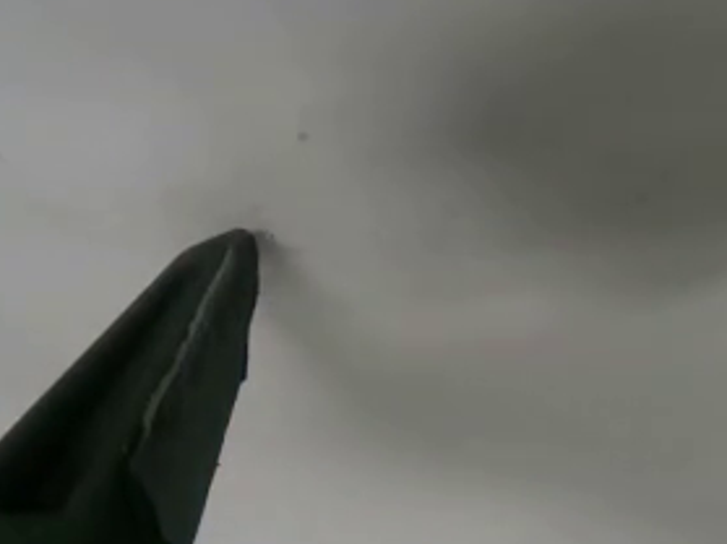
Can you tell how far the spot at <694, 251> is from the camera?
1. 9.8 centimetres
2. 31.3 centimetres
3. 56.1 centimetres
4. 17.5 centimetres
4
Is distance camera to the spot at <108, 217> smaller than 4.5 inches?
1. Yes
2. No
2
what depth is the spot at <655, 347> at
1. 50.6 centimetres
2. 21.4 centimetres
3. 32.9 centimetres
2
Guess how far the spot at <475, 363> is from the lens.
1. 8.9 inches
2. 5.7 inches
1
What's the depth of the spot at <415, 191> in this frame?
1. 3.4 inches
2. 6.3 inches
2
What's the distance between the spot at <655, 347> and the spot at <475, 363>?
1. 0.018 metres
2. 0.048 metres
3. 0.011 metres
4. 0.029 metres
2
